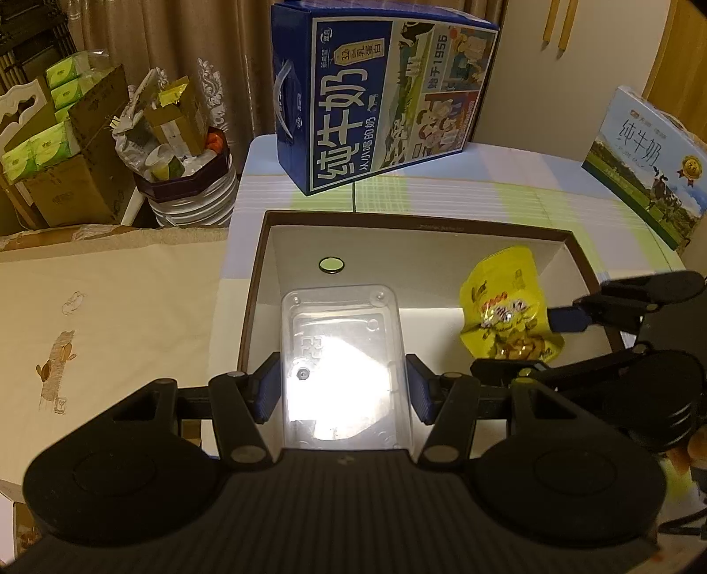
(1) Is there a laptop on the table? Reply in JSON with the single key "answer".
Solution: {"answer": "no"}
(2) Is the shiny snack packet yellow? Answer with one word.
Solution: Yes
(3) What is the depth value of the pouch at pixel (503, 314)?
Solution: 7.7 inches
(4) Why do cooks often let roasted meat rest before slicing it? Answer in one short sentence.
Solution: Resting helps the meat keep its juices when it is cut.
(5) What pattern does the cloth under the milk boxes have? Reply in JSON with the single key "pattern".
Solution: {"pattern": "plaid"}
